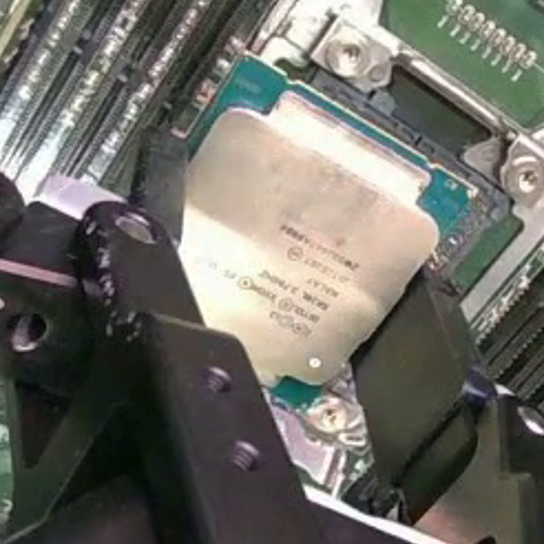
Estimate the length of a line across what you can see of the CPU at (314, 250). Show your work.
Physical size ~ 4.2 cm
Edges: (189, 171), (396, 302)
Size in pixels = sqrt((396 - 189)**2 + (302 - 171)**2) = 245 px
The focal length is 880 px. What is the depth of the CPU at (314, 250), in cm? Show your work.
Distance = focal length * physical size / size in pixels = 880 * 4.2 / 245 = 15.1 cm
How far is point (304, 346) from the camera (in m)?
0.15
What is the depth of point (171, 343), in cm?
8.7
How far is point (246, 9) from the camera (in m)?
0.17
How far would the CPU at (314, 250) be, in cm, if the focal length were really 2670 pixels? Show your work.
Distance = focal length * physical size / size in pixels = 2670 * 4.2 / 245 = 45.8 cm
